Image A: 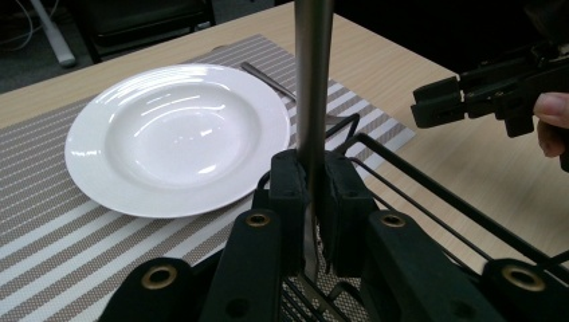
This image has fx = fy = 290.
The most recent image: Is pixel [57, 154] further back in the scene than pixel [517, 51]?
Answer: yes
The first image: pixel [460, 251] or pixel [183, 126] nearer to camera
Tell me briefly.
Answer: Pixel [460, 251] and pixel [183, 126] differ in depth, and the closer of them is pixel [460, 251].
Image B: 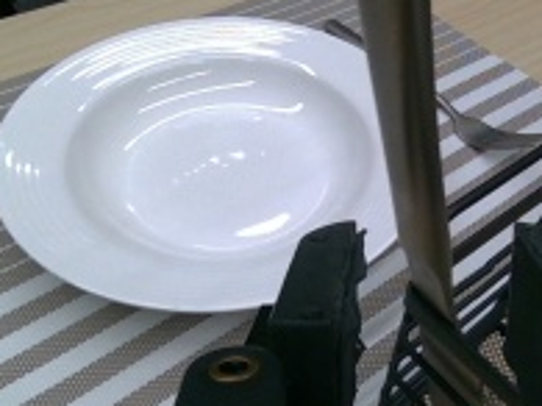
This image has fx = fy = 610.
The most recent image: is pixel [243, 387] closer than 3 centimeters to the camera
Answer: no
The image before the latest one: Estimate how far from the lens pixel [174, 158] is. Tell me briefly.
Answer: From where the picture was taken, pixel [174, 158] is about 29.6 centimeters away.
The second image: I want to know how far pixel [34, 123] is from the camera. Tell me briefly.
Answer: From the lens, pixel [34, 123] is about 32.6 centimeters away.
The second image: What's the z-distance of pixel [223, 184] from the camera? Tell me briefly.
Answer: Pixel [223, 184] appears at a camera distance of 33.1 centimeters.
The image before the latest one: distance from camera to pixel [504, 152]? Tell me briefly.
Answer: Measured from the camera, pixel [504, 152] is 34.2 centimeters away.
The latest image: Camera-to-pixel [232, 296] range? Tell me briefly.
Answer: The distance between the lens and pixel [232, 296] is 25.0 centimeters.
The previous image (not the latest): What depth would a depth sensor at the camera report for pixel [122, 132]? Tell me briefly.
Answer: The estimated depth of pixel [122, 132] from the camera is 29.9 centimeters.
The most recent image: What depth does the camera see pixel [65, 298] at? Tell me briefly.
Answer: Along the camera's viewing axis, pixel [65, 298] is 29.3 centimeters out.
